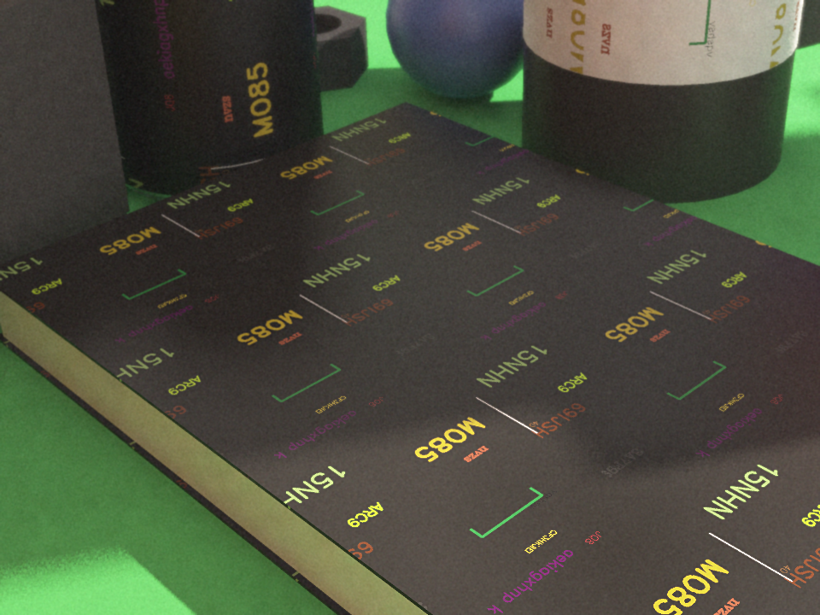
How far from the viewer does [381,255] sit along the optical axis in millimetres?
336

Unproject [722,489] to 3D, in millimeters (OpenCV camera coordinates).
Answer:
(62, 36, 253)

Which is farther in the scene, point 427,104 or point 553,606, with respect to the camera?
point 427,104

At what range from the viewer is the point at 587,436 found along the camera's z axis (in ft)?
0.881

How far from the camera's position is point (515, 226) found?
0.347 m

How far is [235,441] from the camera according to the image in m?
0.271

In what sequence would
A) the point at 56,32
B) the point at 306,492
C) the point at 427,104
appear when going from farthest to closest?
the point at 427,104
the point at 56,32
the point at 306,492

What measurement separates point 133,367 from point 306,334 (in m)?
0.041

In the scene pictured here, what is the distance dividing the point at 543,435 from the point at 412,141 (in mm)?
152

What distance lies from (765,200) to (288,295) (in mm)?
167

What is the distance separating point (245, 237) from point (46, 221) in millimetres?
67

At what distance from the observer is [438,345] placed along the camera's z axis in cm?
29.9

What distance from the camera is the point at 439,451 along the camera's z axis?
26.6 centimetres

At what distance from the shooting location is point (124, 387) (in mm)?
296

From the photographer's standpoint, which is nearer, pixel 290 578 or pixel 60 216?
pixel 290 578

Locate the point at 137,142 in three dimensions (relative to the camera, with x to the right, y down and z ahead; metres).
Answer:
(-0.085, -0.052, 0.398)

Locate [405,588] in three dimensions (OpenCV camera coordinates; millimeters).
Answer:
(-1, 51, 233)

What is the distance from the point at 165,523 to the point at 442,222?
0.118 meters

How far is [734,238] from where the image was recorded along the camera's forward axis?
0.338 metres

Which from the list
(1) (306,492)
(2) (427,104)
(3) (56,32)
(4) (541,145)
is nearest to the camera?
(1) (306,492)

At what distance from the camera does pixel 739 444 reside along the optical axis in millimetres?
265

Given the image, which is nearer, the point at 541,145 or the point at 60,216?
the point at 60,216

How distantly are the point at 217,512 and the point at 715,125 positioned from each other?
20.0cm
